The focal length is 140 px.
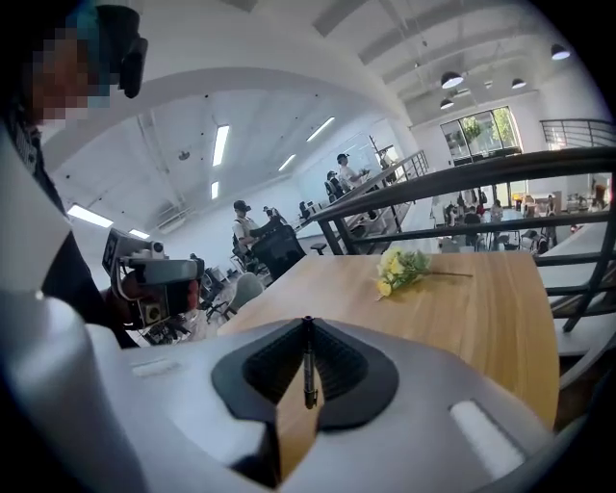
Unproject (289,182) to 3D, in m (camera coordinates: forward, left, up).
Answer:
(5.571, 0.750, 2.581)

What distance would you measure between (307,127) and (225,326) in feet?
17.44

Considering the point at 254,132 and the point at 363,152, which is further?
the point at 363,152

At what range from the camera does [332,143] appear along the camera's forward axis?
169.44 inches

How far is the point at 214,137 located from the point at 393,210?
12.773 feet

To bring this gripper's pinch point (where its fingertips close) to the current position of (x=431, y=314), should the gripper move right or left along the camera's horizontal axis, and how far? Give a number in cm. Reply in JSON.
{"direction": "right", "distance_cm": 31.7}

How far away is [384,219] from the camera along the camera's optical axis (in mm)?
1626

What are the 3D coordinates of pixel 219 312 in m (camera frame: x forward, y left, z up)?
(2.806, 1.974, -1.495)

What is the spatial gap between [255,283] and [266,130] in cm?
419.9

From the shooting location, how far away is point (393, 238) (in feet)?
2.14

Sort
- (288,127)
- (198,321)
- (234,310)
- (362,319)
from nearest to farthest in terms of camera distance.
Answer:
(362,319) < (234,310) < (198,321) < (288,127)

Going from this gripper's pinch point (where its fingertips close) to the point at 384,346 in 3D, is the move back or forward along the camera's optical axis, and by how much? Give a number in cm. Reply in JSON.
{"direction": "back", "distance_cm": 4.8}

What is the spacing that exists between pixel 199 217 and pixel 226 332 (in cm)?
513.0

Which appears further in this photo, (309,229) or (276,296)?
(309,229)

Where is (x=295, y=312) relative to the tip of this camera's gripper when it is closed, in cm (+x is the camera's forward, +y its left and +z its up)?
(46.3, 4.2, -22.3)

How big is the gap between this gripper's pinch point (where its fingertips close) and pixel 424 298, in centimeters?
41.0

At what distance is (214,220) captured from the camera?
14.955 ft

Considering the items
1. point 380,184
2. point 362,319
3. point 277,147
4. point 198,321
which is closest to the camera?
point 362,319

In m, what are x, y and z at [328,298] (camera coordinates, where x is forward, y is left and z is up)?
(0.554, -0.083, -0.207)

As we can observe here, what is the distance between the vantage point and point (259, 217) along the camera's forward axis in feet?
16.73

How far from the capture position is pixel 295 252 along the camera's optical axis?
5.069ft

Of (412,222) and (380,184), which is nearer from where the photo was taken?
(380,184)

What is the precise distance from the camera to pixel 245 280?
4.412 feet

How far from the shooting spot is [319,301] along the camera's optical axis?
56.0cm

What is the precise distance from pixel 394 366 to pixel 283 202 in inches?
232.91

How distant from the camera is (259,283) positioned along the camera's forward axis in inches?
50.79

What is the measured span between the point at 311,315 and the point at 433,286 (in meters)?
0.42
